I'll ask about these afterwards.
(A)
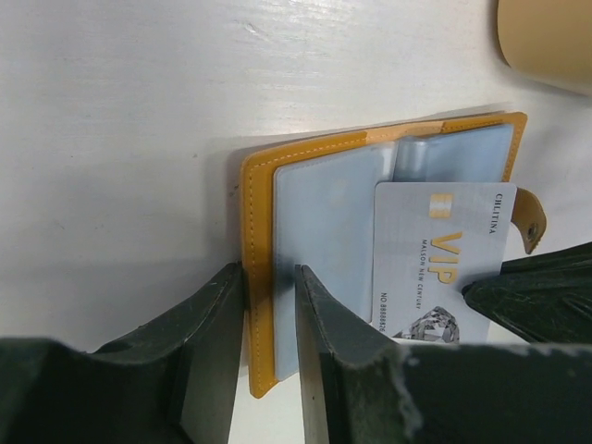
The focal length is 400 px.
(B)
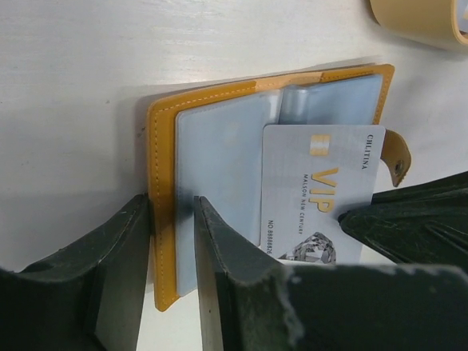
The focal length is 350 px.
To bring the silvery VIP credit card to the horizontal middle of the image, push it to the left.
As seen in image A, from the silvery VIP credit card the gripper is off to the left.
